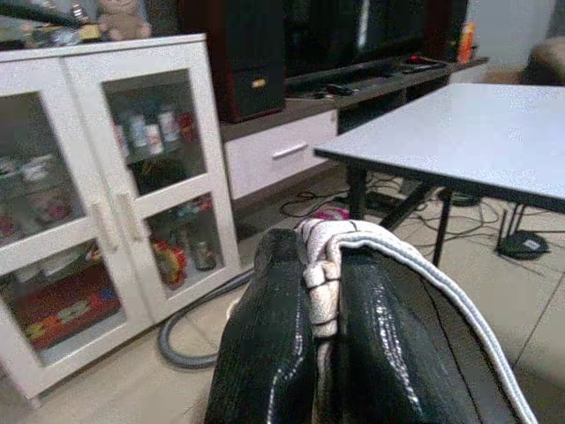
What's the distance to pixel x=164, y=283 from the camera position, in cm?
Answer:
108.0 centimeters
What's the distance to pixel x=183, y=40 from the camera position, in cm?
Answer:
87.5 centimeters
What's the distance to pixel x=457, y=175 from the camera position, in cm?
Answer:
47.8 centimeters
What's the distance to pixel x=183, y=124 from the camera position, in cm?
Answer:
96.8 centimeters
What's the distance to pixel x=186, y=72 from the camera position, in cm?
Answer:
91.2 centimeters
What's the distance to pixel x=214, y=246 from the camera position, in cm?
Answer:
115.7 centimeters
